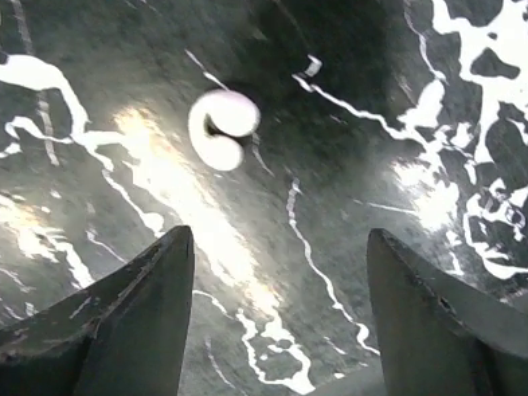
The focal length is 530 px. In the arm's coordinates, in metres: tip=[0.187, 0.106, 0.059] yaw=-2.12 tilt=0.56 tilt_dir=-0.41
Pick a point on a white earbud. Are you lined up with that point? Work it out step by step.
White earbud: at (231, 113)
Spot straight below the gripper: (291, 181)
Error right in the picture ≈ -0.020 m
Error up in the picture ≈ 0.027 m
Picture right, in the arm's axes = (cos(yaw), sin(yaw)) = (cos(-2.12), sin(-2.12)) = (-0.522, -0.853)
Picture up, in the arm's axes = (-sin(yaw), cos(yaw)) = (0.853, -0.522)
Move = error right × picture right + error up × picture up = -0.020 × (-0.522, -0.853) + 0.027 × (0.853, -0.522) = (0.033, 0.003) m
Target = tip + move = (0.187, 0.106) + (0.033, 0.003) = (0.220, 0.109) m
Length of the move = √(0.033² + 0.003²) = 0.033 m
Lined up (within 0.02 m)? 0.033 ≥ 0.02, so no
